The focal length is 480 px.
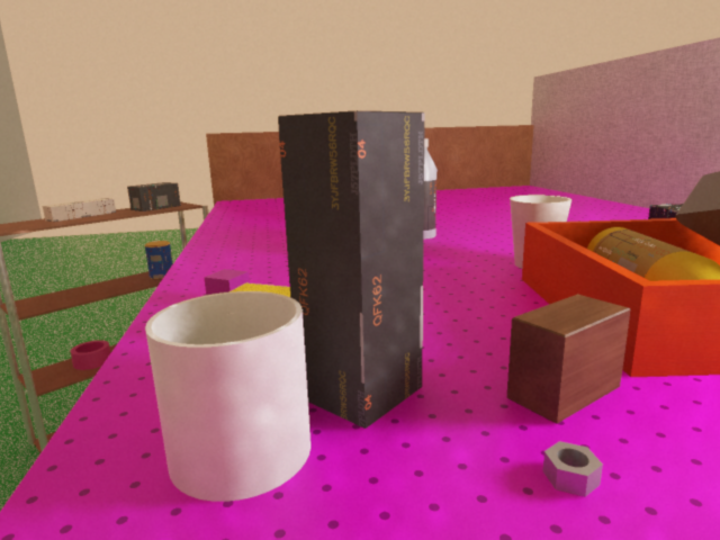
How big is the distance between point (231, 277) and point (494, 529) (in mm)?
393

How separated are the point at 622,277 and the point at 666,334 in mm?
52

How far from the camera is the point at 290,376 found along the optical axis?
265 millimetres

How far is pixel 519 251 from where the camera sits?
0.671m

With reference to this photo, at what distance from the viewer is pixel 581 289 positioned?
0.457 m

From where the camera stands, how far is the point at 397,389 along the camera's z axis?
13.46 inches

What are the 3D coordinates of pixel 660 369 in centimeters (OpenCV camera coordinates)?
(23.4, 7.7, 37.4)

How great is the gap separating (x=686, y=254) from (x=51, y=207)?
1420mm

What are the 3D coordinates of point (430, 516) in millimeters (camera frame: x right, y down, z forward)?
(36, 126, 246)

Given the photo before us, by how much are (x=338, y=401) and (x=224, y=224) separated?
0.819 meters

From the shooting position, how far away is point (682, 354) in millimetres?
370

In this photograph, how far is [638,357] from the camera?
37.1 cm

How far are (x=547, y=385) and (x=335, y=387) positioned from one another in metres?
0.141

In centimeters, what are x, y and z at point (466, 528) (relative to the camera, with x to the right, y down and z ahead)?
(5.2, 12.8, 23.8)

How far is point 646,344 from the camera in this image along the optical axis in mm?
368

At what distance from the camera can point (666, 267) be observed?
1.469 ft

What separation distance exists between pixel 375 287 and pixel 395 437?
0.322 ft

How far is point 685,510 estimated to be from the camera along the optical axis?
24.5 cm

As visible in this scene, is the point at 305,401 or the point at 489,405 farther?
the point at 489,405
